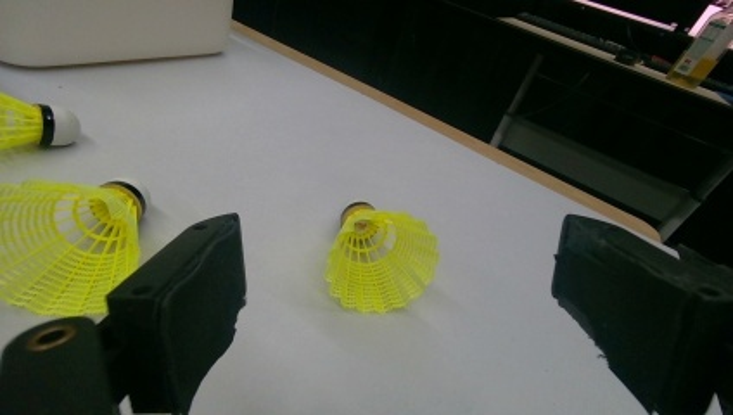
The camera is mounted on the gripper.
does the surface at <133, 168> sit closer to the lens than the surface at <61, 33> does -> yes
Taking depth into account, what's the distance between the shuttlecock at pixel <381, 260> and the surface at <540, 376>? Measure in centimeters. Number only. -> 11
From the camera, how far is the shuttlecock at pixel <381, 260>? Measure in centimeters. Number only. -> 24
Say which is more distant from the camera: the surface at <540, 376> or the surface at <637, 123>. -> surface at <637, 123>
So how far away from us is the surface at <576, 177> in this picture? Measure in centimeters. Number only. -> 162
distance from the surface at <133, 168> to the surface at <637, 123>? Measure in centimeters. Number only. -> 171
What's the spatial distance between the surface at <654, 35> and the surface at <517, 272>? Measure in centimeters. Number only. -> 146
